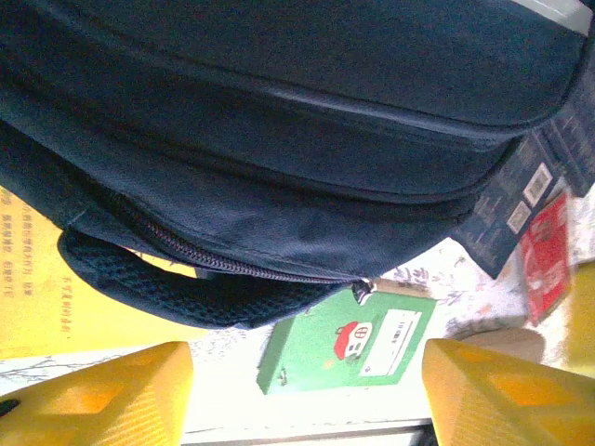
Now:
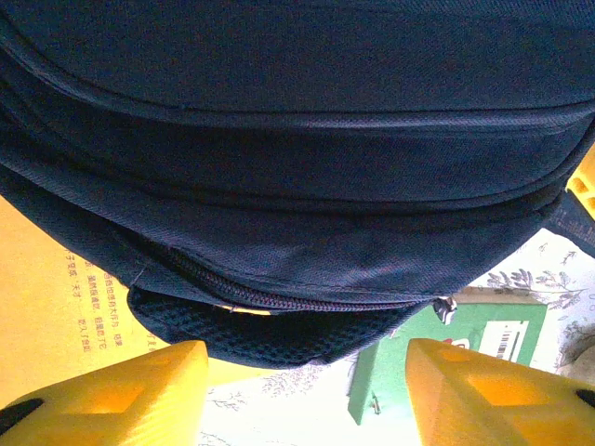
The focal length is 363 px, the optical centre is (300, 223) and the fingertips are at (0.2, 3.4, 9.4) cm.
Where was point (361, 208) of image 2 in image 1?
[311, 186]
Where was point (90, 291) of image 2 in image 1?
[3, 232]
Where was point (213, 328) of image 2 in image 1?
[147, 281]
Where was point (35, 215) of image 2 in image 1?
out of view
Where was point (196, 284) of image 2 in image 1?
[139, 234]
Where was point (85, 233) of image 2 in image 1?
[25, 164]
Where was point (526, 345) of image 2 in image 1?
[416, 333]
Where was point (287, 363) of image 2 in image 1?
[215, 323]
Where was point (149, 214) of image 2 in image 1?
[103, 155]
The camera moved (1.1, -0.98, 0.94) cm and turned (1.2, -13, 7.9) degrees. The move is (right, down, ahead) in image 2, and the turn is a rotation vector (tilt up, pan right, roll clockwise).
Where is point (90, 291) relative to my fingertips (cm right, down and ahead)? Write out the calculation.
In image 1: (3, 232)
Lens distortion: small
Corrected for the turn = (3, 232) rotated by (-1.2, 13, -7.9) degrees = (124, 268)
Shift in x = 124 - 90 = 34 px
Pixels from centre = 124 - 300 = -176 px
Depth = (focal length × move right - pixels from centre × move ahead) / shift = (363 × 1.1 - (-176) × 0.94) / 34 = (399.3 - (-165.44)) / 34 = 564.74 / 34 = 16.6 cm
Right of the camera = (x - centre x) × depth / focal length = (90 - 300) × 16.6 / 363 = -9.6 cm
Down from the camera = (y - centre y) × depth / focal length = (291 - 223) × 16.6 / 363 = 3.1 cm
From the fingertips = (right, down, depth) - fingertips = (-9.6, 3.1, 16.6) - (0.2, 3.4, 9.4) = (-9.8, -0.3, 7.2) cm
Would the fingertips close on that exact spot? no
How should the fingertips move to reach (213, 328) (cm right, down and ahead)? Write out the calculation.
In image 1: (147, 281)
Lens distortion: small
Corrected for the turn = (147, 281) rotated by (-1.2, 13, -7.9) degrees = (245, 299)
Shift in x = 245 - 213 = 32 px
Pixels from centre = 245 - 300 = -55 px
Depth = (focal length × move right - pixels from centre × move ahead) / shift = (363 × 1.1 - (-55) × 0.94) / 32 = (399.3 - (-51.7)) / 32 = 451 / 32 = 14.1 cm
Right of the camera = (x - centre x) × depth / focal length = (213 - 300) × 14.1 / 363 = -3.4 cm
Down from the camera = (y - centre y) × depth / focal length = (328 - 223) × 14.1 / 363 = 4.1 cm
From the fingertips = (right, down, depth) - fingertips = (-3.4, 4.1, 14.1) - (0.2, 3.4, 9.4) = (-3.6, 0.7, 4.7) cm
Would the fingertips close on that exact spot? no
